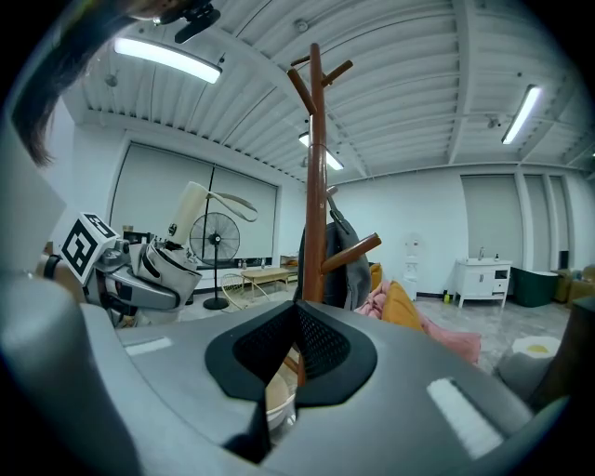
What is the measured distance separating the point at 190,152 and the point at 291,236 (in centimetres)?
299.0

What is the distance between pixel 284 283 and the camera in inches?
119.68

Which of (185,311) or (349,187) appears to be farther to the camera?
(349,187)

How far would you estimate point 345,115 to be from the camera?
1.587 metres

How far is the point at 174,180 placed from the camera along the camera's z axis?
1.928 m

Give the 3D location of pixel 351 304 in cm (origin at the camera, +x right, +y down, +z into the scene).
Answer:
(8.0, 10.7, 18.9)

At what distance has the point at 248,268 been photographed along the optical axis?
119.40 inches

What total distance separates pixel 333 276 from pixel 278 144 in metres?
2.822

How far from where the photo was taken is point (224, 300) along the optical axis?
187.1 centimetres

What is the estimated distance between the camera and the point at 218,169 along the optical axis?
250.9 centimetres

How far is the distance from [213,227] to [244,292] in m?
1.300

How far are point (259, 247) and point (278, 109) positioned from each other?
274.3 cm

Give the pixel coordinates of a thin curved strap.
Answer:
[232,200]

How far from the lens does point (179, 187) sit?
2.011 metres

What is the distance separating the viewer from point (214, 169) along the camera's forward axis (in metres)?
2.455

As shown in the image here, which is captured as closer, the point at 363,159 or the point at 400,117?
the point at 400,117

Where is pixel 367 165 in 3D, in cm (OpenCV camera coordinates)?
(157.8, -152.6, 282.4)
